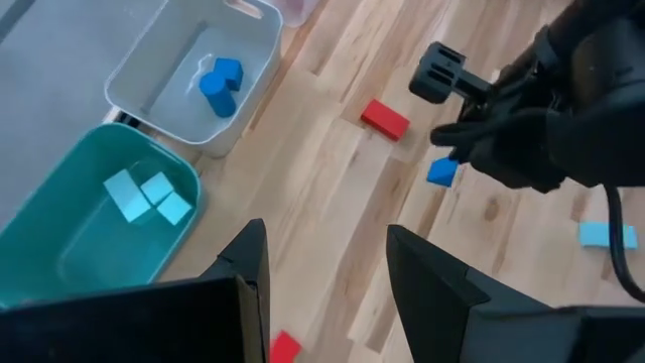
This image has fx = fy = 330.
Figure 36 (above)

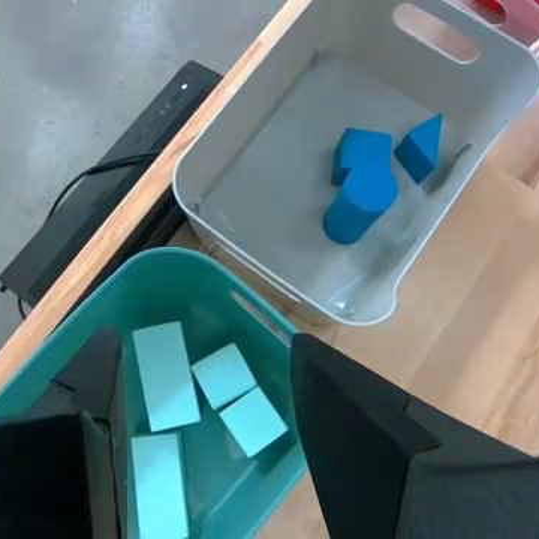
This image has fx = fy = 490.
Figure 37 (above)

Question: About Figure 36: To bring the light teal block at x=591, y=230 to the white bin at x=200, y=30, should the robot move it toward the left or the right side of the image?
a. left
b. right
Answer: a.

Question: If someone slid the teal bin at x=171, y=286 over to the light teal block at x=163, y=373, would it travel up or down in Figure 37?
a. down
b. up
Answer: a.

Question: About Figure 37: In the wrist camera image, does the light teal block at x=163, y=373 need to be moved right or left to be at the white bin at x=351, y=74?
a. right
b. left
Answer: a.

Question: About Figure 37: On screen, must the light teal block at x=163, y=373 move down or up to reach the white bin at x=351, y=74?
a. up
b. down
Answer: a.

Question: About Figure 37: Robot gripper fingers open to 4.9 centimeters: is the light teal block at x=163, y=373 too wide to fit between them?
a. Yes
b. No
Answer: b.

